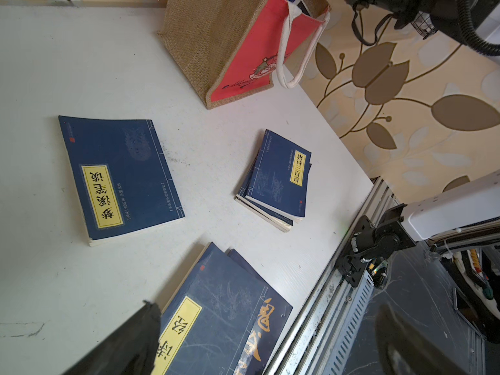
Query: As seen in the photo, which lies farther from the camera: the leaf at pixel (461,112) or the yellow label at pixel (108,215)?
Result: The leaf, I'd say.
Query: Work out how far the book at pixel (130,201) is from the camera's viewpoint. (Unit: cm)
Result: 32.7cm, roughly.
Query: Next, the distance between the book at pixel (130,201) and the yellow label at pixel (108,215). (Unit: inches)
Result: 1.3in or so.
